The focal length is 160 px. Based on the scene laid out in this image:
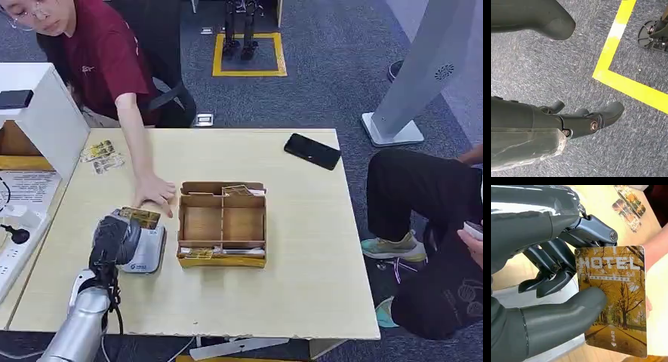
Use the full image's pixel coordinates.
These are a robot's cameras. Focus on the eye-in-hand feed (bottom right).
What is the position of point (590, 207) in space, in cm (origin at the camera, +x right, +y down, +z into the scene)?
(2.2, -13.0, 31.0)

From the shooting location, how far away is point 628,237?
335 mm

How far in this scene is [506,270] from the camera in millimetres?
196

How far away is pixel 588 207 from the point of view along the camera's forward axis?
0.30 metres

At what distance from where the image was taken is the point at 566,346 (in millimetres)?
164

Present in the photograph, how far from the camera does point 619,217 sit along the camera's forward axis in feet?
1.13

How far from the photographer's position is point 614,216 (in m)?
0.34

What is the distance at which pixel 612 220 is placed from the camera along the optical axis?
0.33m

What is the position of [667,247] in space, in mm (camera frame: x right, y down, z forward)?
(178, -54, 298)

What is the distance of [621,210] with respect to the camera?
1.162ft

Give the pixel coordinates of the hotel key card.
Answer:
[613,299]
